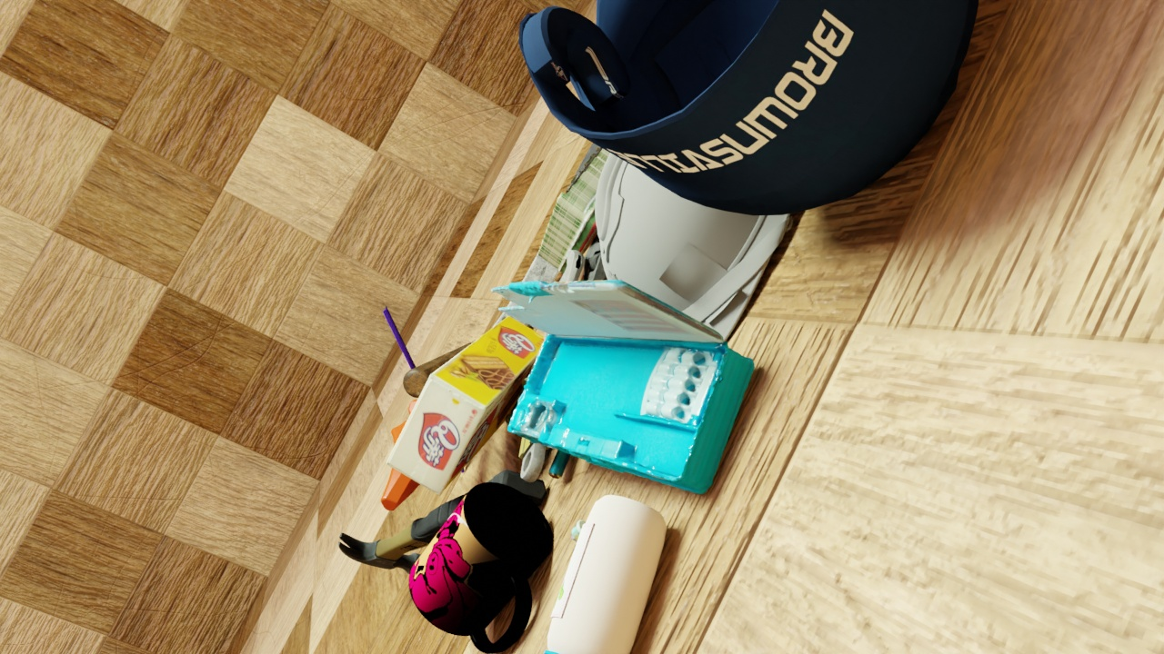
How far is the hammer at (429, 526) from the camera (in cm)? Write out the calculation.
Opposite edges: (348, 557), (543, 481)
Actual size across the view ≈ 21.3 cm
Apparent size = √((543 - 348)² + (557 - 481)²) = 209 px
Focal length ≈ 830 px
Distance from the camera = focal length · actual size / apparent size = 830 · 21.3 / 209 = 84.6 cm
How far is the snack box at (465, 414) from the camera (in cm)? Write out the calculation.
Opposite edges: (511, 317), (419, 484)
Actual size across the view ≈ 19.8 cm
Apparent size = √((511 - 419)² + (484 - 317)²) = 191 px
Distance from the camera = focal length · actual size / apparent size = 830 · 19.8 / 191 = 86.0 cm
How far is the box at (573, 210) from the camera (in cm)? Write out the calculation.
Opposite edges: (599, 150), (550, 263)
Actual size across the view ≈ 13.5 cm
Apparent size = √((599 - 550)² + (263 - 150)²) = 123 px
Distance from the camera = focal length · actual size / apparent size = 830 · 13.5 / 123 = 91.1 cm
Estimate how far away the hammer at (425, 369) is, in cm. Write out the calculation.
Opposite edges: (405, 389), (548, 269)
Actual size across the view ≈ 21.9 cm
Apparent size = √((548 - 405)² + (389 - 269)²) = 187 px
Distance from the camera = focal length · actual size / apparent size = 830 · 21.9 / 187 = 97.2 cm
